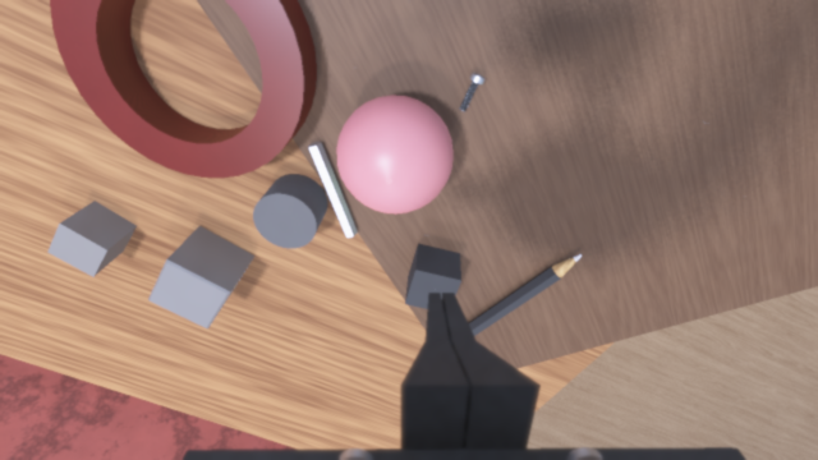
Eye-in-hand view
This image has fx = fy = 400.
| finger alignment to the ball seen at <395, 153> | 1.3cm to the left / 2.0cm up |
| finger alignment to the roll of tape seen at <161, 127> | 13.5cm to the left / 2.1cm up |
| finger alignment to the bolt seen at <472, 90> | 2.4cm to the right / 3.9cm up |
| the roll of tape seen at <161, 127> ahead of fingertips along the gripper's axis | 12.1cm |
